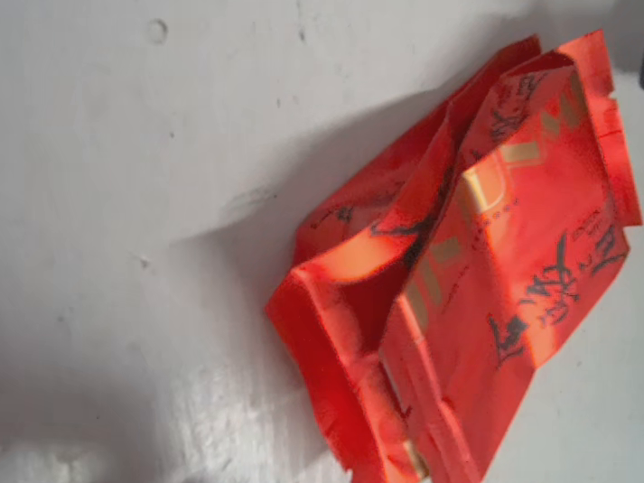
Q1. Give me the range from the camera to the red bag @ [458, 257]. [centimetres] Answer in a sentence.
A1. Relative to the camera, the red bag @ [458, 257] sits at a depth of 12.4 centimetres.

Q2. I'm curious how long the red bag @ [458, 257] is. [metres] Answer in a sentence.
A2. The maximum extent of the red bag @ [458, 257] is roughly 0.110 metres.

